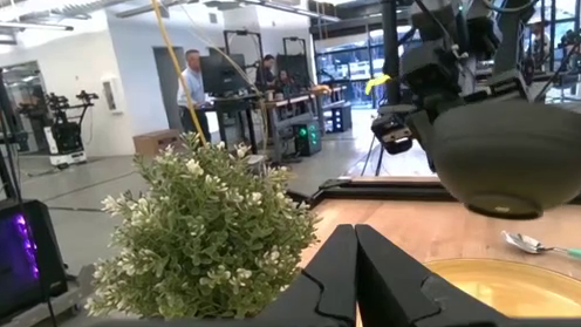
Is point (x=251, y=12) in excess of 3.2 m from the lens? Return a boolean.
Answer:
True
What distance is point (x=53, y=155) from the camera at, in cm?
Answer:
The camera is 543.4 cm from point (x=53, y=155).
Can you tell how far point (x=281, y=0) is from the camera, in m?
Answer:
Its depth is about 5.346 m.
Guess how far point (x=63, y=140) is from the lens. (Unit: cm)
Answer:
The camera is 553.2 cm from point (x=63, y=140).
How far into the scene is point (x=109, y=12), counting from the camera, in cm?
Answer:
Roughly 555.9 cm.
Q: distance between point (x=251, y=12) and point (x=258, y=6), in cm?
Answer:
My estimate is 12.7 cm.
